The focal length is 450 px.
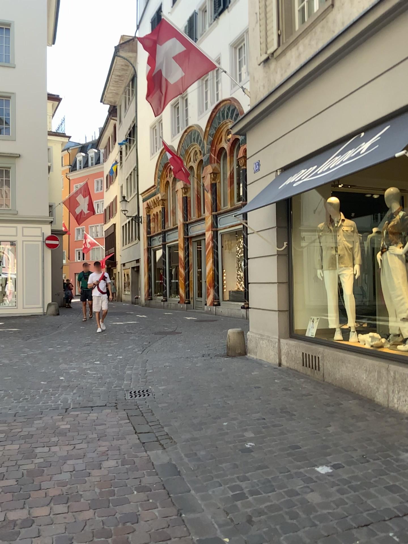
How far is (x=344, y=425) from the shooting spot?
12.8 feet

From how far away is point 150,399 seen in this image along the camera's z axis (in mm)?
4871

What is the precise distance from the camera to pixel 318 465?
3145mm

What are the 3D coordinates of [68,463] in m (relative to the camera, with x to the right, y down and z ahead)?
(-0.98, 1.39, 3.25)

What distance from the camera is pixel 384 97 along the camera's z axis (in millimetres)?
4523

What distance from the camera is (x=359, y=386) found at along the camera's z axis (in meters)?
4.80

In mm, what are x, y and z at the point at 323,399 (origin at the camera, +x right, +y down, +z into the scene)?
(1223, 1336, 4684)

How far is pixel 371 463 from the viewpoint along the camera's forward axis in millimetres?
3139

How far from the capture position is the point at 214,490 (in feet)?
9.41

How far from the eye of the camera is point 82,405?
4.64m

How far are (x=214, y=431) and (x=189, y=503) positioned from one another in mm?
1191

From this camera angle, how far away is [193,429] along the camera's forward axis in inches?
156

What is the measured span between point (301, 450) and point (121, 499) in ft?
4.62

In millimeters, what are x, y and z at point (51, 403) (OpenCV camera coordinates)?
(-1612, 1397, 4742)

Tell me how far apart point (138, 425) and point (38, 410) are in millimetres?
1159
